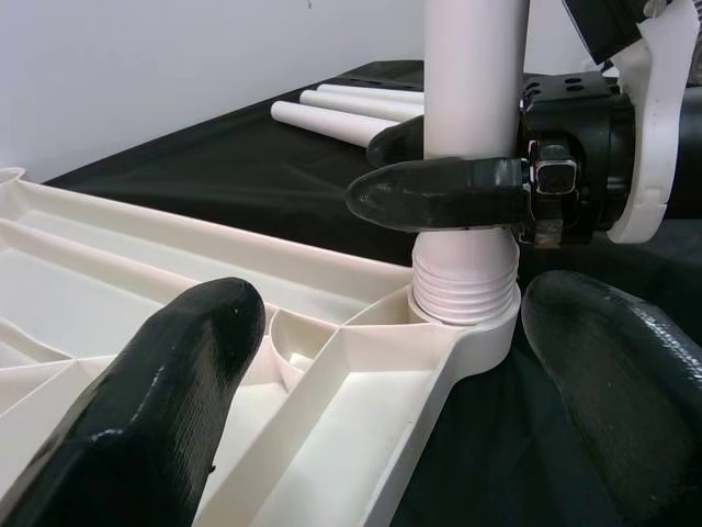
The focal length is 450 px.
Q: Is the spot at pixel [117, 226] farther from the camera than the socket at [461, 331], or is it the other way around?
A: spot at pixel [117, 226]
